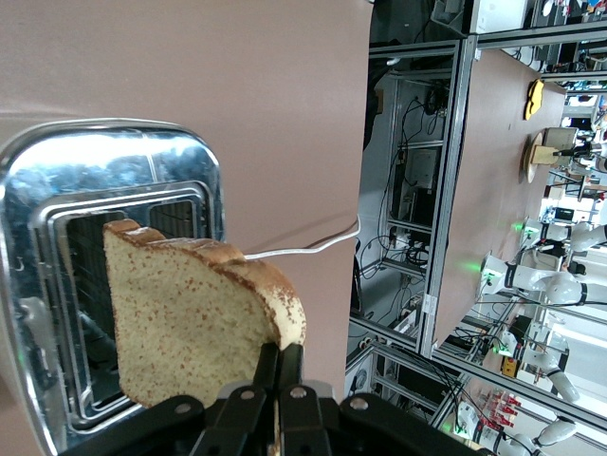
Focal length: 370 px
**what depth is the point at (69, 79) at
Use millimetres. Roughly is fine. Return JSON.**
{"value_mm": 350}

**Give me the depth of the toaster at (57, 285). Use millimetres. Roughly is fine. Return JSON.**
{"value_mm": 216}

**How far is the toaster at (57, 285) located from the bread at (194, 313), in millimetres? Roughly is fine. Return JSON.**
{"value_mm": 103}

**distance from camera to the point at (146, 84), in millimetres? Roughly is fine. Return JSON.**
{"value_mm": 406}

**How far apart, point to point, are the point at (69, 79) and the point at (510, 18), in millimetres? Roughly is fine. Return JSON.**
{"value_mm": 1559}

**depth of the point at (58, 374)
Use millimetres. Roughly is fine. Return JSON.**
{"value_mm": 229}

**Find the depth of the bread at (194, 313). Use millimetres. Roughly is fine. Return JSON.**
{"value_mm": 176}

